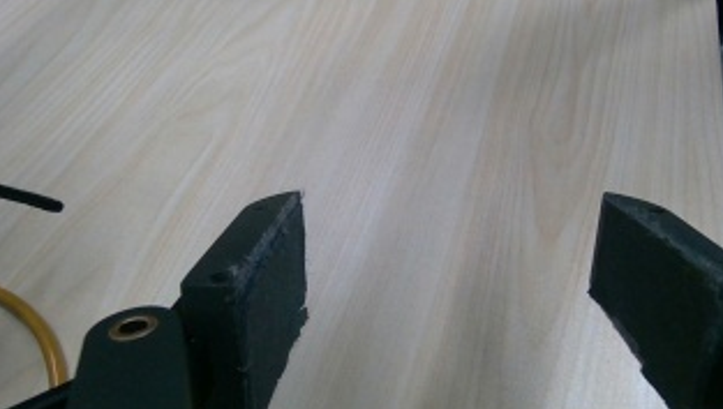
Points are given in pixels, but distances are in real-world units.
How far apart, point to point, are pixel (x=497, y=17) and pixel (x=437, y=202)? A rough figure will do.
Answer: 13 cm
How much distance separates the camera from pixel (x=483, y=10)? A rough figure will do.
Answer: 28 cm
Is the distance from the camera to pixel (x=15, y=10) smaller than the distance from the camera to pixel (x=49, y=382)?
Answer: no
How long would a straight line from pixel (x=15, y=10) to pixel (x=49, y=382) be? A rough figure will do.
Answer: 26 cm
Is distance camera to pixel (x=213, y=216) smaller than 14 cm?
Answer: no
